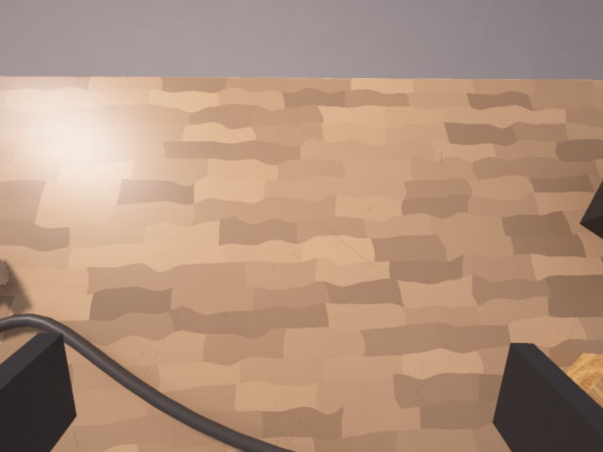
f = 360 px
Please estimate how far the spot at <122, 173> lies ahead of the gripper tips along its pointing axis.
Roughly 0.105 m ahead of the tips.
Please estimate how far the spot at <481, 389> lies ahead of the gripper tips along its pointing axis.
Roughly 0.060 m ahead of the tips.
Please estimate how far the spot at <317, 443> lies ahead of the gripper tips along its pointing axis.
Roughly 0.047 m ahead of the tips.
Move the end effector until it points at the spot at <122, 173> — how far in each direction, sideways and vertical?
Adjust 0.080 m left and 0.030 m up.
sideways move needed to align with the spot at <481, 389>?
0.080 m right.
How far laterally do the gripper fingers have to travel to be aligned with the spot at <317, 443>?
My estimate is 0.010 m right.
